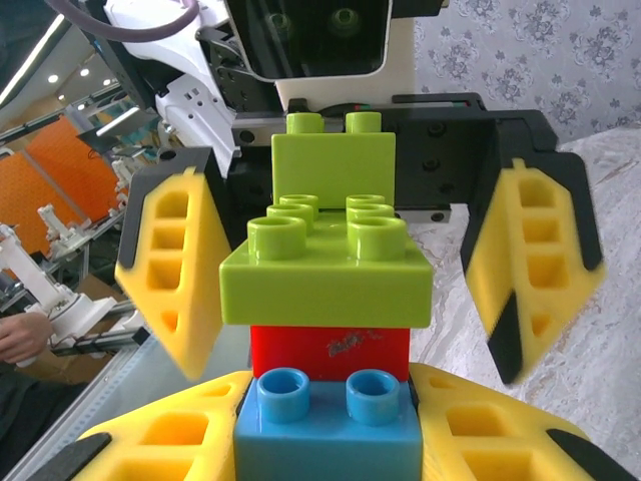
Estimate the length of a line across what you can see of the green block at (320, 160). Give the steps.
Actual size ≈ 3.1 cm
Edges: (273, 161), (394, 159)
Size in the image = √((394 − 273)² + (161 − 159)²) = 121 px
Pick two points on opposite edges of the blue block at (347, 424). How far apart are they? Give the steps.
Actual size ≈ 3.1 cm
Edges: (236, 424), (419, 424)
Size in the image = 419 − 236 = 183 px
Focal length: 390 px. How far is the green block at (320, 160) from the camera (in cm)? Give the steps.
Depth = focal length × actual size ÷ size in the image = 390 × 3.1 ÷ 121 = 10.0 cm
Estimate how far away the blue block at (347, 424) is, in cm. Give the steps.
Depth = focal length × actual size ÷ size in the image = 390 × 3.1 ÷ 183 = 6.6 cm
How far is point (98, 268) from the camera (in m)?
3.297
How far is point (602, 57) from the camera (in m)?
0.521
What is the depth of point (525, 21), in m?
0.527
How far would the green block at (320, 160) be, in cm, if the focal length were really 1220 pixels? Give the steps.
Depth = focal length × actual size ÷ size in the image = 1220 × 3.1 ÷ 121 = 31.3 cm
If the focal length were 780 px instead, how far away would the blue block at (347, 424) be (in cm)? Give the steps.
Depth = focal length × actual size ÷ size in the image = 780 × 3.1 ÷ 183 = 13.2 cm
